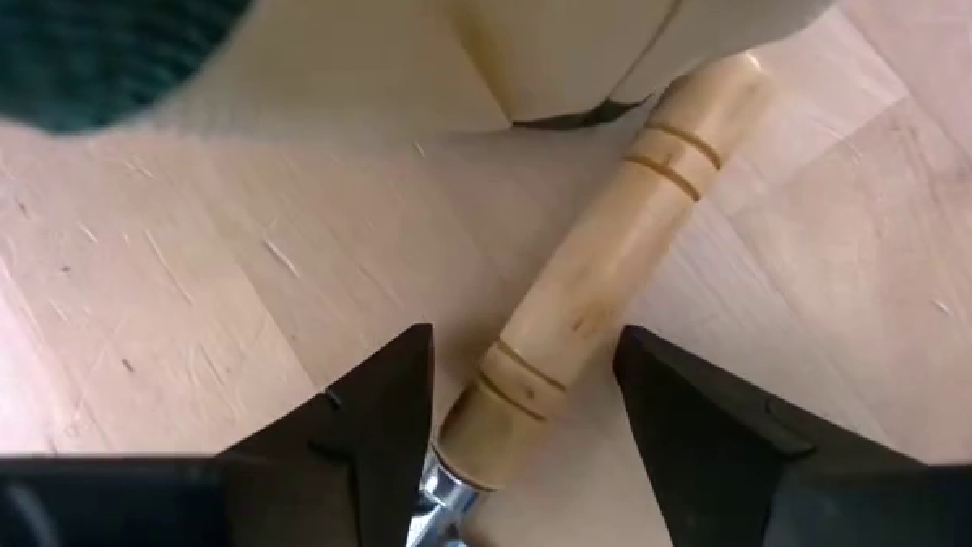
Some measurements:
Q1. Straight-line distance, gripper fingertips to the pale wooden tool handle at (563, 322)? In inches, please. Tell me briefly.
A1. Straight-line range from the fingertips to the pale wooden tool handle at (563, 322): 0.6 in.

